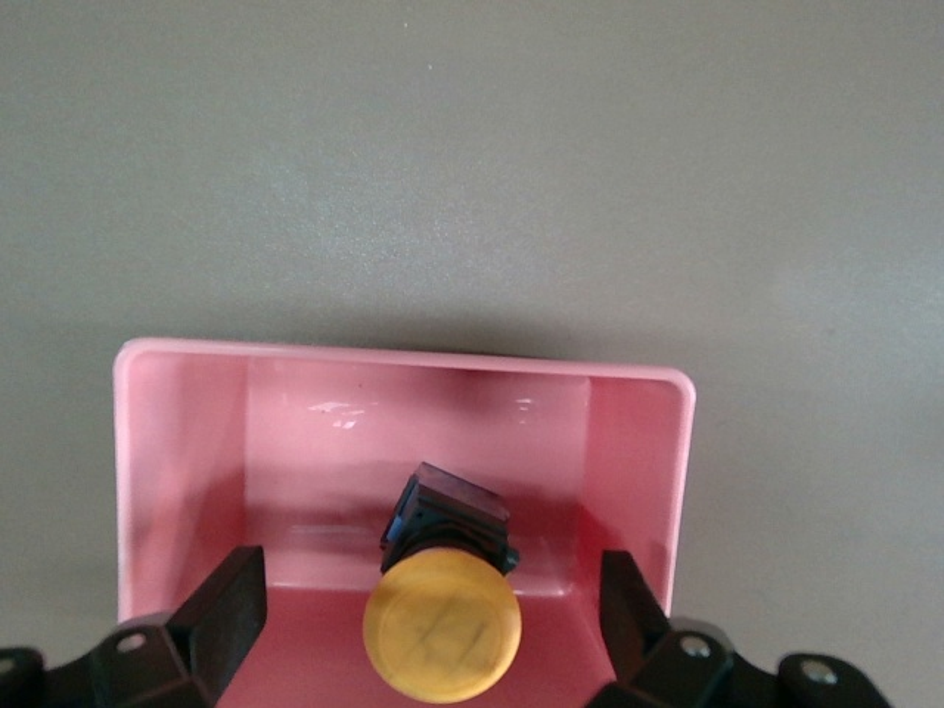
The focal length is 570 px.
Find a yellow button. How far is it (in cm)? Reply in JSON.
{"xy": [444, 612], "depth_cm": 13.7}
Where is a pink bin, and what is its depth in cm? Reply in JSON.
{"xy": [283, 449], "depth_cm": 21.3}
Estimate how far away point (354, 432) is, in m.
0.214
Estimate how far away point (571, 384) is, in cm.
21.7
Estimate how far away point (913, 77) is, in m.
0.212
